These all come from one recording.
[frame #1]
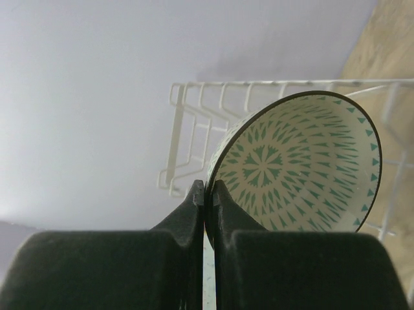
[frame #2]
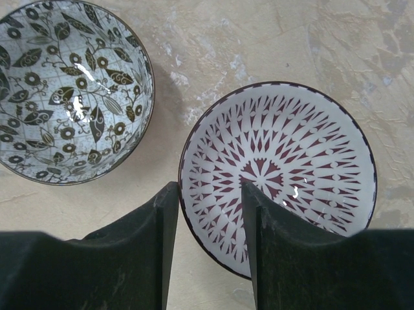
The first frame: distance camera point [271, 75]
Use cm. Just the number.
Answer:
34.7
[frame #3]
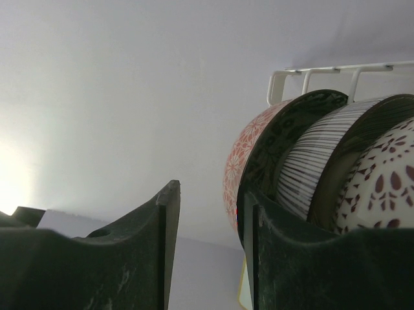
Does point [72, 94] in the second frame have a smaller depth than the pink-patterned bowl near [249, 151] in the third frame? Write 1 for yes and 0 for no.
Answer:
0
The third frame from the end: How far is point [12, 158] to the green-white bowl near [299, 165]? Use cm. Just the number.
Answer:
66.2
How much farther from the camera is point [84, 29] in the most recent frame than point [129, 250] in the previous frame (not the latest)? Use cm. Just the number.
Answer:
19.4
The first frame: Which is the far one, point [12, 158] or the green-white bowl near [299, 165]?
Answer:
point [12, 158]
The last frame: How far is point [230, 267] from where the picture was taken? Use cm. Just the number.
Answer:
77.5
